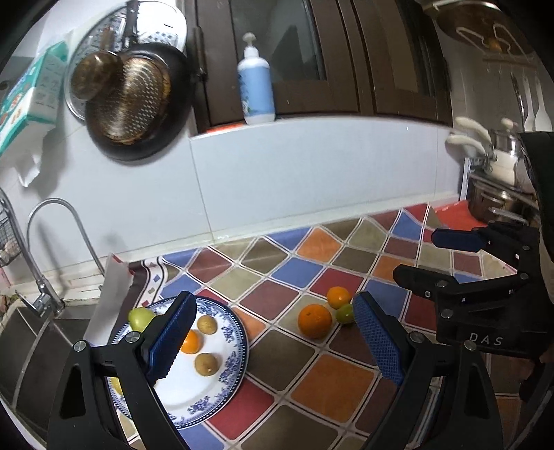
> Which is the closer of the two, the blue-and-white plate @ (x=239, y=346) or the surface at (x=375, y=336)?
the surface at (x=375, y=336)
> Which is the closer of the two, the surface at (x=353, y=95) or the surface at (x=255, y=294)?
the surface at (x=255, y=294)
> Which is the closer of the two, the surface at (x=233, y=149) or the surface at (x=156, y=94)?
the surface at (x=156, y=94)
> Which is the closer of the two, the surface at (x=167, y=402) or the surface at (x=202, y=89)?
the surface at (x=167, y=402)
